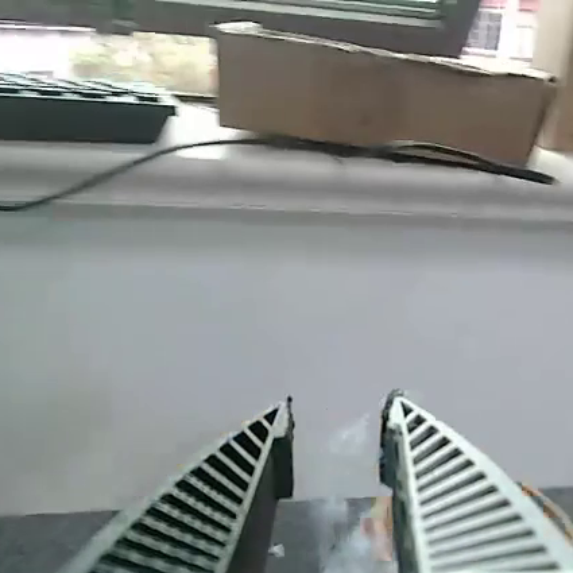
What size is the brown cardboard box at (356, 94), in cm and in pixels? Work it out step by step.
Actual size: about 17.7 cm
Endpoints: (218, 71), (540, 126)
Size in the image = sqrt((540 - 218)^2 + (126 - 71)^2) = 327 px
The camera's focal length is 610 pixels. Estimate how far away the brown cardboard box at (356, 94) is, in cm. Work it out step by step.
Depth = focal length * actual size / size in the image = 610 * 17.7 / 327 = 33.0 cm
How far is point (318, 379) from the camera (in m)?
0.425
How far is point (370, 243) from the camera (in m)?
0.386
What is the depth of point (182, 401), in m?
0.414
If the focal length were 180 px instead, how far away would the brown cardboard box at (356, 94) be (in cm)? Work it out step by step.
Depth = focal length * actual size / size in the image = 180 * 17.7 / 327 = 9.7 cm
